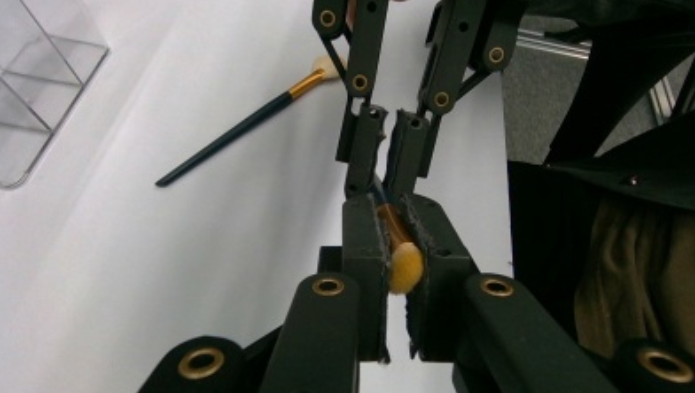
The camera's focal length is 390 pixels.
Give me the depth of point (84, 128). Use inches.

It's roughly 10.2 inches from the lens.

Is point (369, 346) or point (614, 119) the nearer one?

Going with point (369, 346).

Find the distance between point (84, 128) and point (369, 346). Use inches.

Estimated: 10.5 inches.

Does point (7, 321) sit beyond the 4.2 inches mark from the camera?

Yes

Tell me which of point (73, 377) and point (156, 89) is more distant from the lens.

Point (156, 89), I'd say.

